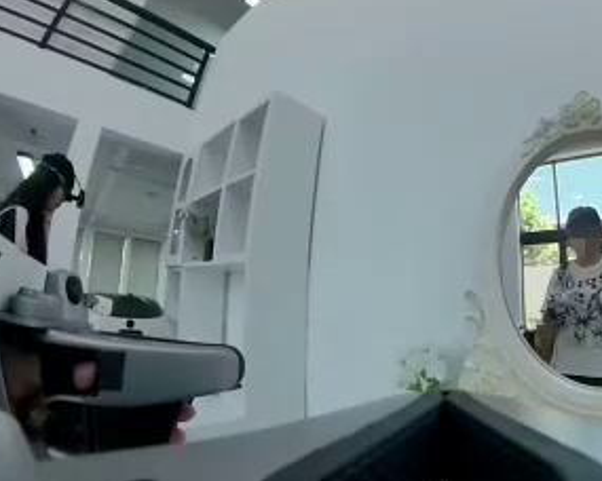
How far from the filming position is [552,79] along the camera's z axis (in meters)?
0.57

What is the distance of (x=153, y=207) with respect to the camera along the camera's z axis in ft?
13.61

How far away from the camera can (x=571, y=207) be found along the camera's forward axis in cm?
51.7

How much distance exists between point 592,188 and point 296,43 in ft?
5.88

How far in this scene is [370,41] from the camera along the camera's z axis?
1.22m

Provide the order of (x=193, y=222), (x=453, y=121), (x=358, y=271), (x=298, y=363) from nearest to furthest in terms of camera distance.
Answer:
(x=453, y=121) < (x=358, y=271) < (x=298, y=363) < (x=193, y=222)

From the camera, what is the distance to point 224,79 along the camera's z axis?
264.8 centimetres

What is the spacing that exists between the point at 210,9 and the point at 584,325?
4.88m

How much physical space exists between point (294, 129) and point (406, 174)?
55.3 cm

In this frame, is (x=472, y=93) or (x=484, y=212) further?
(x=472, y=93)

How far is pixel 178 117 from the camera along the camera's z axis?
10.367 ft

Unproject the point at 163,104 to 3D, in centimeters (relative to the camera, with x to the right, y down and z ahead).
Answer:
(-136.5, -123.9, 309.5)

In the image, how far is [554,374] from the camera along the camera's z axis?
487 mm

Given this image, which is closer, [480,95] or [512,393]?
[512,393]

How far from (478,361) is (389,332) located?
0.913ft

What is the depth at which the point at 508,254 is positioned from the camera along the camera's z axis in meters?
0.62

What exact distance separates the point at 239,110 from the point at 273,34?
1.955ft

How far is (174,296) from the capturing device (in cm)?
182.0

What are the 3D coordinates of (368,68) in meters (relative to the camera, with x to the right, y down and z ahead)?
(0.224, -0.684, 1.174)

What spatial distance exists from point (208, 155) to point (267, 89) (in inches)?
20.61

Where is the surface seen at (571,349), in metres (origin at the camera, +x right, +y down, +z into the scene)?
(0.529, 0.242, 0.476)

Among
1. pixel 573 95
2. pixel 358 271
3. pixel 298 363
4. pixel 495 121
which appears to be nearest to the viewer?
pixel 573 95

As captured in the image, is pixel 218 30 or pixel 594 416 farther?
pixel 218 30
